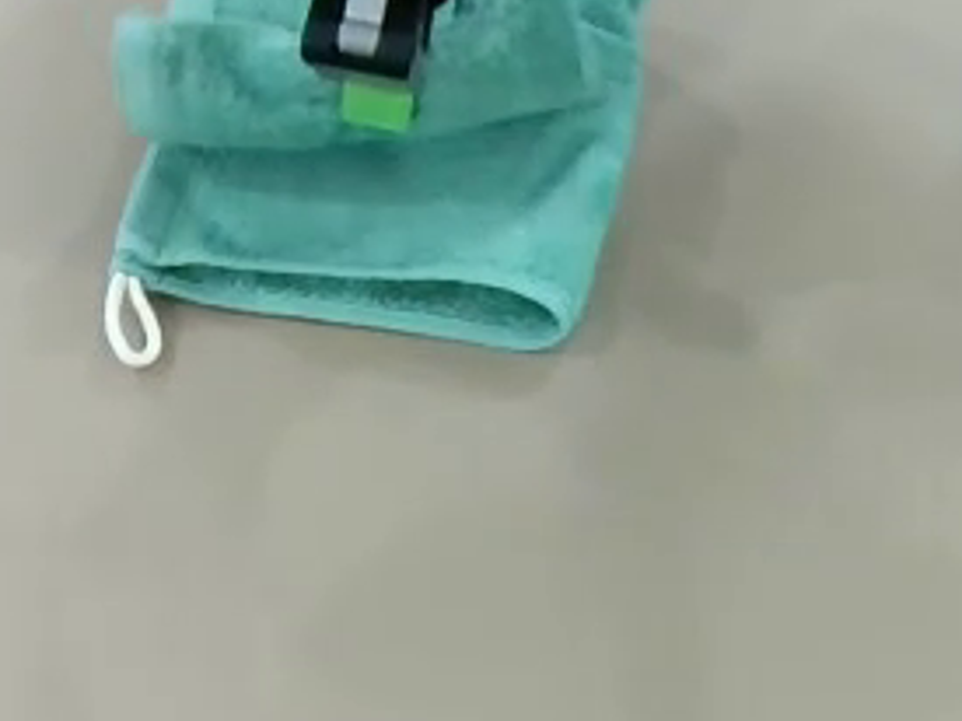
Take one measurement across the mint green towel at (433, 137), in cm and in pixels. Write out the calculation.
True span ≈ 17.6 cm
Opposite edges: (123, 109), (628, 156)
Span in the image = sqrt((628 - 123)^2 + (156 - 109)^2) = 507 px
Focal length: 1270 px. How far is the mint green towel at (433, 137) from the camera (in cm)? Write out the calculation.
Depth = focal length * true span / span in the image = 1270 * 17.6 / 507 = 44.1 cm
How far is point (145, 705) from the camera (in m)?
0.366
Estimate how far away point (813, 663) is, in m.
0.373
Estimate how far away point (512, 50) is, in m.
0.436
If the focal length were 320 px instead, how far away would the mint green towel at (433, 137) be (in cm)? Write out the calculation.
Depth = focal length * true span / span in the image = 320 * 17.6 / 507 = 11.1 cm
